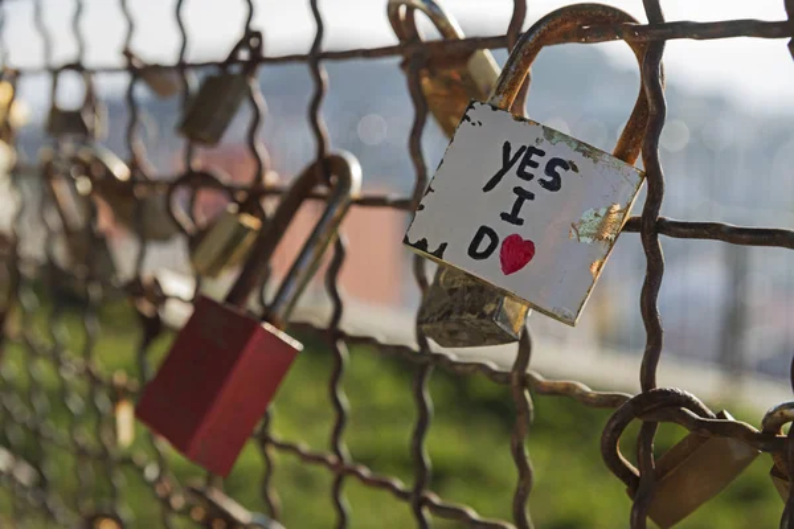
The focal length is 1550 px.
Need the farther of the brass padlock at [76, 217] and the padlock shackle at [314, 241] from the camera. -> brass padlock
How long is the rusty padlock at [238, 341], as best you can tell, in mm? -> 82
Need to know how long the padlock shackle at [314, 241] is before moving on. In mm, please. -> 45
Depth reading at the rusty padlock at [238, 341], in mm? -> 368
